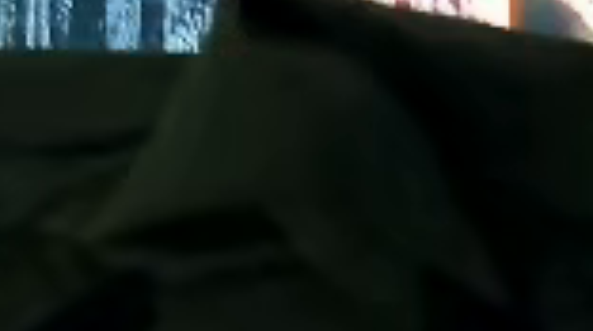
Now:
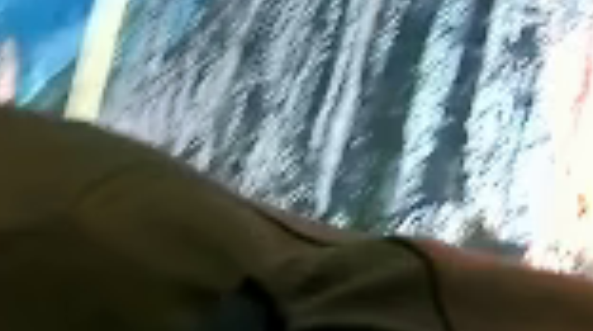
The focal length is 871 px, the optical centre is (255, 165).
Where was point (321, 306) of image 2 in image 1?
on the gripper
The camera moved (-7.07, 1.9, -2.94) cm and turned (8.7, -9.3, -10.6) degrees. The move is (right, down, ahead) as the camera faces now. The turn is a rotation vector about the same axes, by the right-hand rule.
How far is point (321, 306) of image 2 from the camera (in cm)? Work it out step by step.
Same point in image 1: it moves with the camera, so can't triangulate
Depth by eye ≈ 14.0 cm
